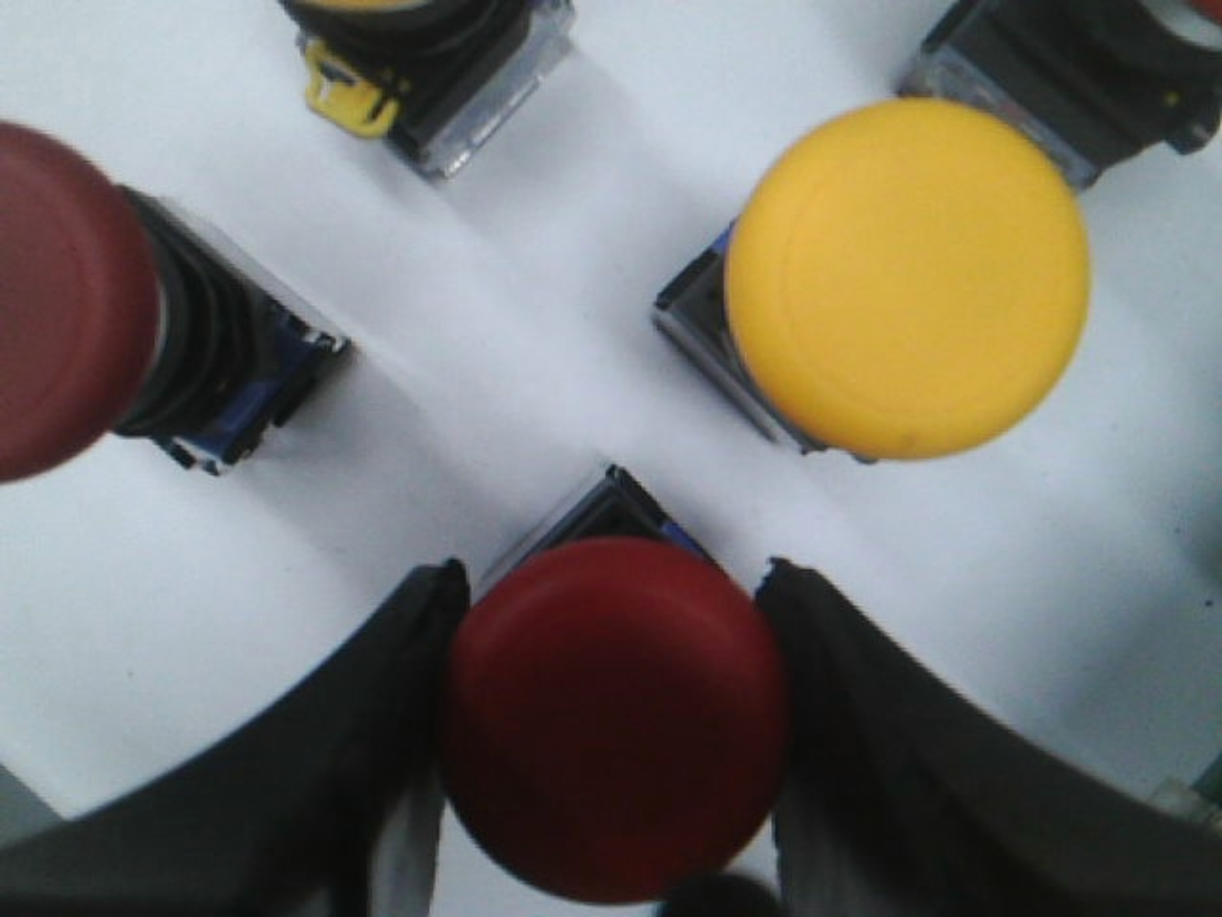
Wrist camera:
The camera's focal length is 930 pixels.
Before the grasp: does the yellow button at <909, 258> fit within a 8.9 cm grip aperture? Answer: yep
